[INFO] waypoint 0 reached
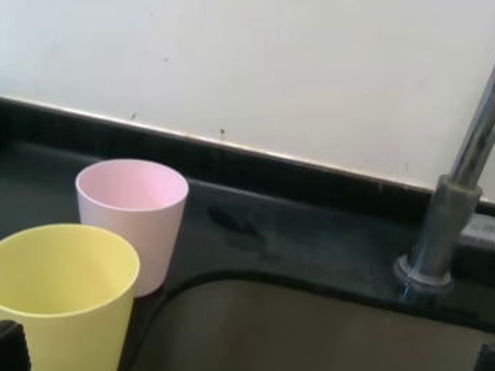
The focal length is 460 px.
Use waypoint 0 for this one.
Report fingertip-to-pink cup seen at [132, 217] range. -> 0.212 m.
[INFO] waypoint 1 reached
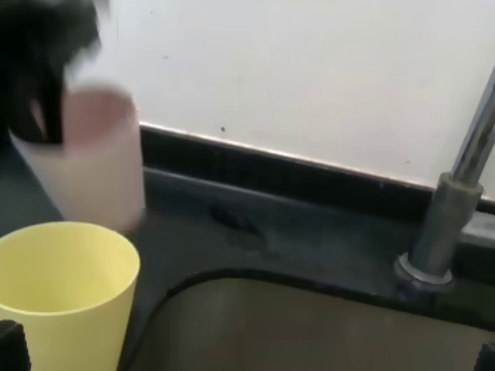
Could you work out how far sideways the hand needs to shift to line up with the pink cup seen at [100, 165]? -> 0.095 m left.
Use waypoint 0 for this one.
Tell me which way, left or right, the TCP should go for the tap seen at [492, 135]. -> Right.
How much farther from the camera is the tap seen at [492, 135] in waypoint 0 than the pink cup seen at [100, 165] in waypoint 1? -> 0.073 m.
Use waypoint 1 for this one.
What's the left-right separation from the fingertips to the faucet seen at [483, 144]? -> 0.176 m right.
